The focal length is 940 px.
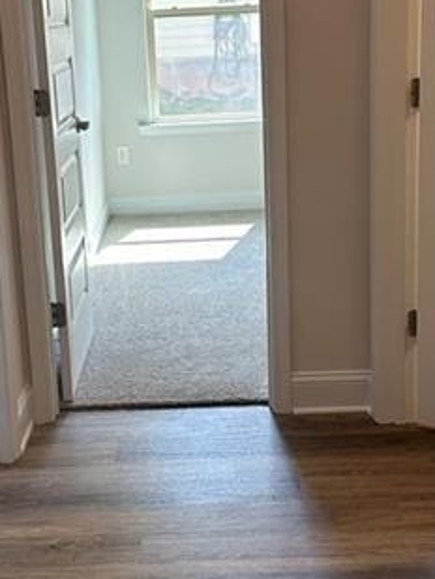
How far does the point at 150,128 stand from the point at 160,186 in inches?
15.6

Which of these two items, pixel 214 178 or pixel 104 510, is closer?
pixel 104 510

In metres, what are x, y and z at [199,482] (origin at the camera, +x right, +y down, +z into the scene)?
(-0.05, 0.56, 2.73)

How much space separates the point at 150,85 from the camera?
619 centimetres

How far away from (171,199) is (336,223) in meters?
3.41

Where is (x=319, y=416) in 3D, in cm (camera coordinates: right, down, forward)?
(34, 42, 311)

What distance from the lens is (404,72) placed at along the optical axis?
2.74 m

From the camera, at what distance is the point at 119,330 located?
3971 millimetres

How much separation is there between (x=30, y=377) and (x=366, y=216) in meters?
1.21

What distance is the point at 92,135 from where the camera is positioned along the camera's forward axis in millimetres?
5616

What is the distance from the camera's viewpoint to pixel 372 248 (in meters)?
2.94

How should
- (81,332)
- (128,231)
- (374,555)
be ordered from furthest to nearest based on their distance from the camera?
(128,231) > (81,332) > (374,555)

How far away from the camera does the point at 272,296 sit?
3029 millimetres

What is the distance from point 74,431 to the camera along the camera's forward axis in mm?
3069

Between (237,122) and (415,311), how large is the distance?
3479mm

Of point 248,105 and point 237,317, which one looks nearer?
point 237,317

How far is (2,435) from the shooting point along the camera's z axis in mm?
2847

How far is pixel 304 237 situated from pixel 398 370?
1.71 ft

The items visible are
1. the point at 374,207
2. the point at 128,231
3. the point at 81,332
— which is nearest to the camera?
the point at 374,207

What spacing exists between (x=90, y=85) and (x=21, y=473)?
3.34 meters

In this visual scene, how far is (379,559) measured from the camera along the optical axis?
2350 millimetres

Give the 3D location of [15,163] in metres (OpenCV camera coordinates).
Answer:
(-0.62, -0.39, 2.84)

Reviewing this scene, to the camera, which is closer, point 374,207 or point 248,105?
point 374,207
